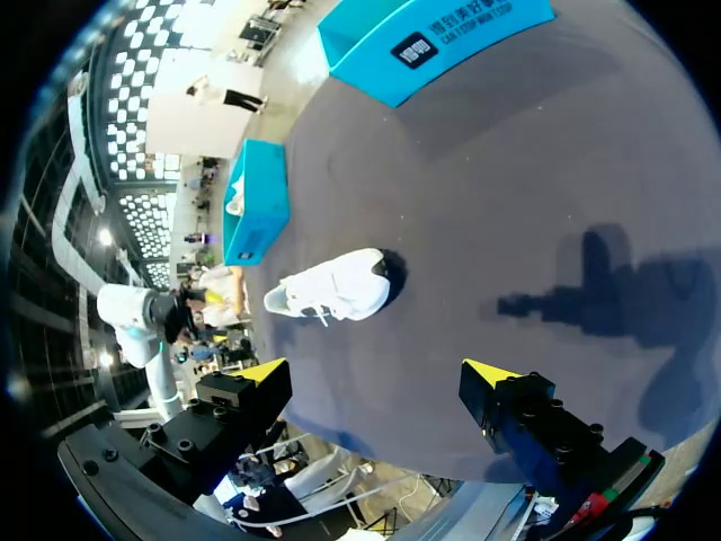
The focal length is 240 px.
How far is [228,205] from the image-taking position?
769 millimetres

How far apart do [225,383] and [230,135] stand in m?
6.962

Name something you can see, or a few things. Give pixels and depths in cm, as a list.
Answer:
- shoe (336, 285): 35.2 cm

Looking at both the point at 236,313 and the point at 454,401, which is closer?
the point at 454,401

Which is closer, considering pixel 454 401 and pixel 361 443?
pixel 454 401

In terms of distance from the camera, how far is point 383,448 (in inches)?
15.85

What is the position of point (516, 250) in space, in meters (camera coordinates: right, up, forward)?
(0.159, 0.030, 0.234)

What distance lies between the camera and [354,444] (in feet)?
1.553

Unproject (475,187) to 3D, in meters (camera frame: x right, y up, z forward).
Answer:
(0.124, 0.112, 0.262)

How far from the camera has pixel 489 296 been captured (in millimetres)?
261

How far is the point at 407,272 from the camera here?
348 millimetres

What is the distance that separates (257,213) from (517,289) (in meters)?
0.590

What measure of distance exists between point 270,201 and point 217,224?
700.4cm

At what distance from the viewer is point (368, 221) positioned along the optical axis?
399 millimetres

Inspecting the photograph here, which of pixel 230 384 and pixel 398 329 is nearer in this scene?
pixel 230 384

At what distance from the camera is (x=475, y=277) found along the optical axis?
272 mm

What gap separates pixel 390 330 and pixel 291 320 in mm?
379

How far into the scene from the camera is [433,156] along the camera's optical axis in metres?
0.301
